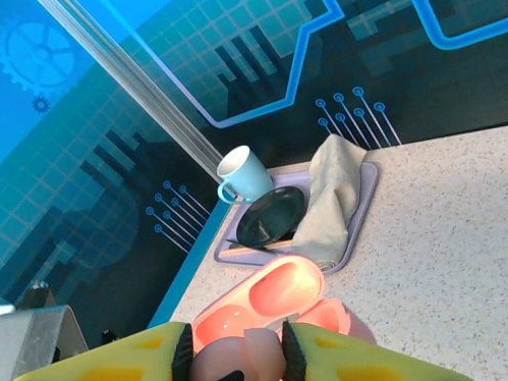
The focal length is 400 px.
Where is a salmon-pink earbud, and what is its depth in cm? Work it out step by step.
Position in the image: (228, 379)
Opposite edges: (190, 368), (281, 377)
Apparent size = √((281 - 190)² + (377 - 368)²) = 91 px
Physical size ≈ 2.0 cm
Distance = focal length × physical size / apparent size = 400 × 2.0 / 91 = 8.8 cm
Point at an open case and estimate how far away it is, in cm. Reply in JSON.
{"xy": [271, 297], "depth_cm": 14.9}
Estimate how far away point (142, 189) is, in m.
0.853
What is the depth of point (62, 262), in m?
0.732
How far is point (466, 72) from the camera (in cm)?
53.6
